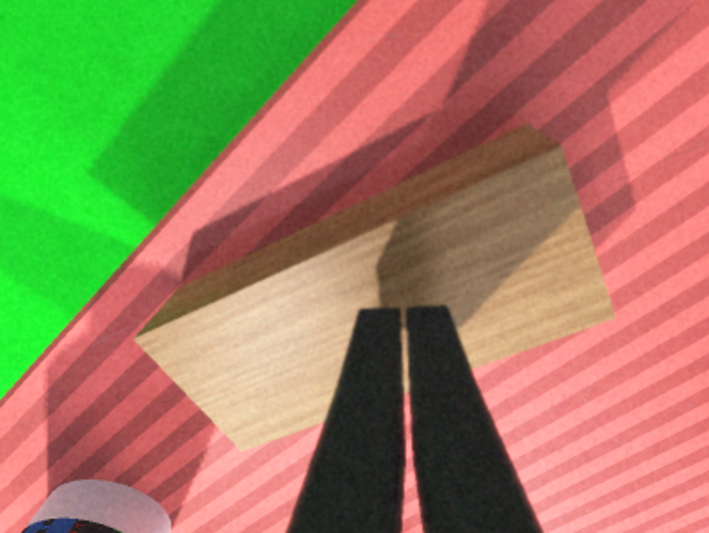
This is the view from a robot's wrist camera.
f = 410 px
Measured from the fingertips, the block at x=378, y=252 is 2.1 centimeters away.
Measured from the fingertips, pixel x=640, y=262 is 7.7 centimeters away.
